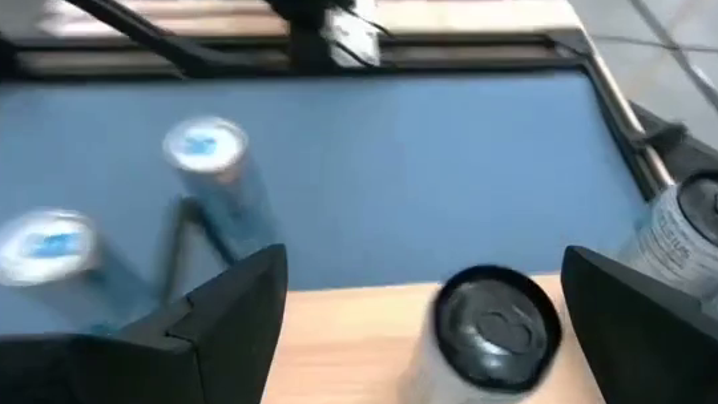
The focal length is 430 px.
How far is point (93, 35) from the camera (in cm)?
54.8
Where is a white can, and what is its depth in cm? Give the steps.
Position in the image: (48, 258)
Edge pixels: (49, 306), (94, 226)
Size in pixels = √((94 - 49)² + (306 - 226)²) = 92 px
Physical size ≈ 5.6 cm
Depth = focal length × physical size / size in pixels = 430 × 5.6 / 92 = 26.2 cm
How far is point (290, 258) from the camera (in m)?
0.403
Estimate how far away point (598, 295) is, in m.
0.090
